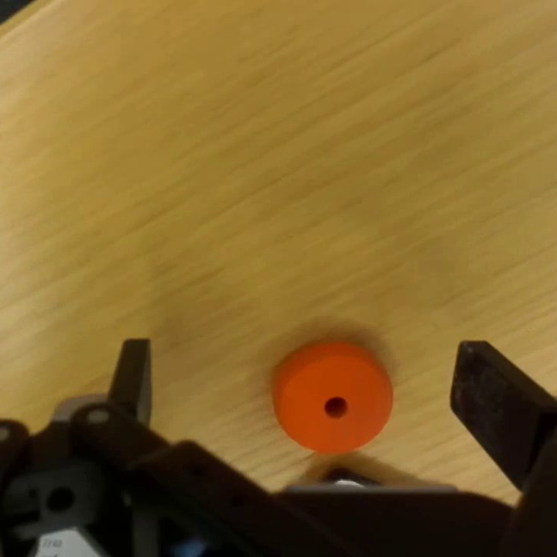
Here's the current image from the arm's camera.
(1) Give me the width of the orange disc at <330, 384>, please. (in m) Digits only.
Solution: 0.037
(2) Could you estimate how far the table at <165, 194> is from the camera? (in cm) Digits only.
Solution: 16.5
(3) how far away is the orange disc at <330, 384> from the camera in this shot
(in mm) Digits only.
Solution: 173
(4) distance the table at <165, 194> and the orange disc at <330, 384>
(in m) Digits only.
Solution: 0.076
